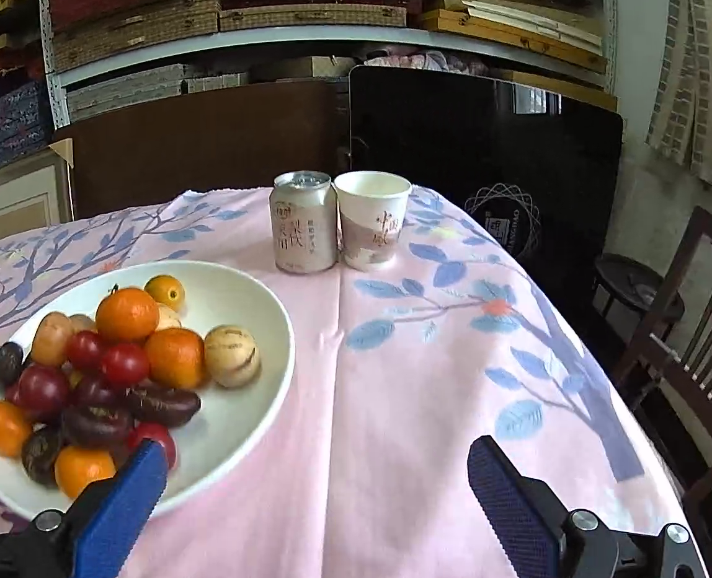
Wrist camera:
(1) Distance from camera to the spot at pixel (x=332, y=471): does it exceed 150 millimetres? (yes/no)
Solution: yes
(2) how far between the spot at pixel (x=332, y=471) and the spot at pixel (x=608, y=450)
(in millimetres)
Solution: Roughly 183 millimetres.
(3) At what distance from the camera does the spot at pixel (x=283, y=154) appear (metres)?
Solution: I'd estimate 1.057 metres.
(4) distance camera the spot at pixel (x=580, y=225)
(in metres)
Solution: It's roughly 1.195 metres from the lens.
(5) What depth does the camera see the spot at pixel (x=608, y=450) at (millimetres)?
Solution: 196 millimetres.
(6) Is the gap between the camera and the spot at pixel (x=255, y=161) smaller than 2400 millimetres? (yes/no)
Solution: yes
